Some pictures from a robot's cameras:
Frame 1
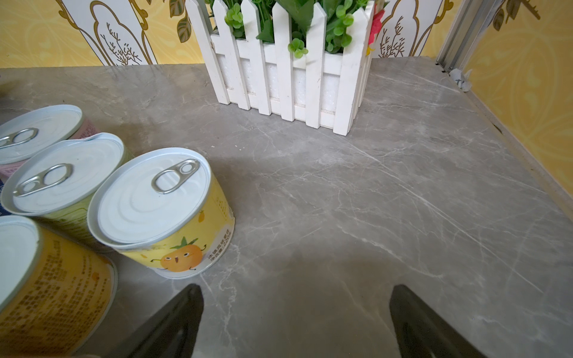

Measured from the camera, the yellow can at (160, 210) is 132 mm away.
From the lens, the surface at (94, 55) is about 428 mm away.
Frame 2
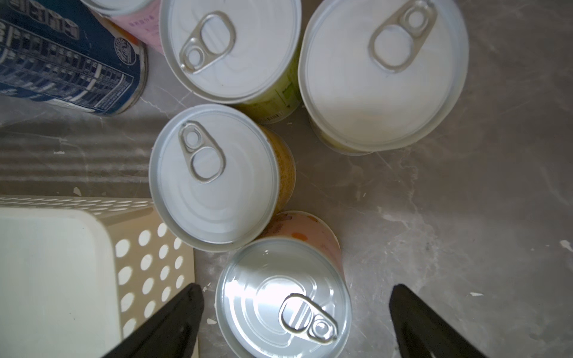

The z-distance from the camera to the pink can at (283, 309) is 110 mm.
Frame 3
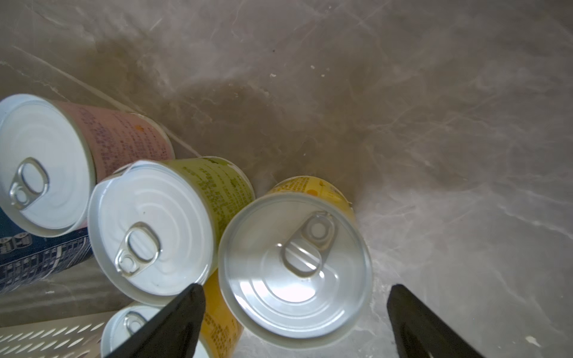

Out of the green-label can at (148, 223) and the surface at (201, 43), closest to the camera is the green-label can at (148, 223).
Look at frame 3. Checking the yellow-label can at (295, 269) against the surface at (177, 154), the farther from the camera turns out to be the surface at (177, 154).
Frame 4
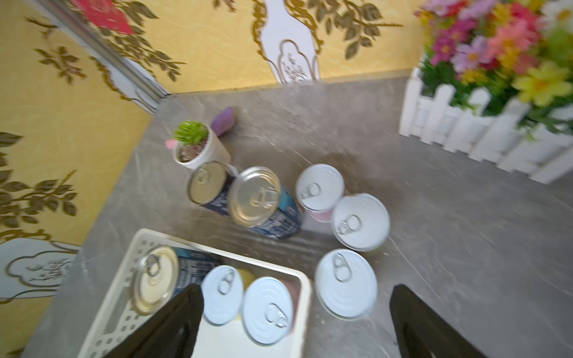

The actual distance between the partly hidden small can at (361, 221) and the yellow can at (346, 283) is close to 77 mm.
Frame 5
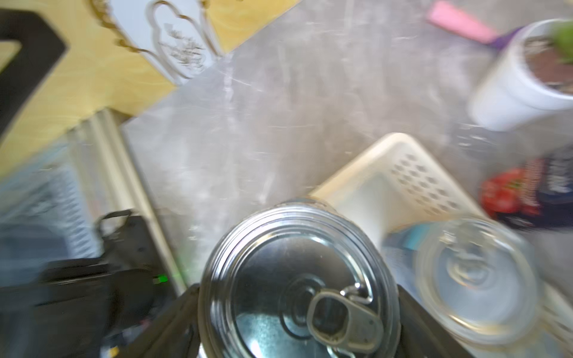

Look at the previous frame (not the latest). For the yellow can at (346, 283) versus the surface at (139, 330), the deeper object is the yellow can at (346, 283).
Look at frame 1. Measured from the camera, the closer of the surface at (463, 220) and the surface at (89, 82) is the surface at (463, 220).
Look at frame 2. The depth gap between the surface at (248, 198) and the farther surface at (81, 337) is 101 mm.
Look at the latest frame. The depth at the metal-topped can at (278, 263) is 84 mm.
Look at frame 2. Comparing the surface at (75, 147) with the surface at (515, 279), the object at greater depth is the surface at (75, 147).
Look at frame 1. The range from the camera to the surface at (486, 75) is 334 mm.
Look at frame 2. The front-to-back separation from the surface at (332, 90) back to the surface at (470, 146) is 49 mm.
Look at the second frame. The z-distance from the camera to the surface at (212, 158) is 115 mm.
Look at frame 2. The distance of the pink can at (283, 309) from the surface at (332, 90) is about 111 mm.
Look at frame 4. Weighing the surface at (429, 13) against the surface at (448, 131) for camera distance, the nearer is the surface at (429, 13).
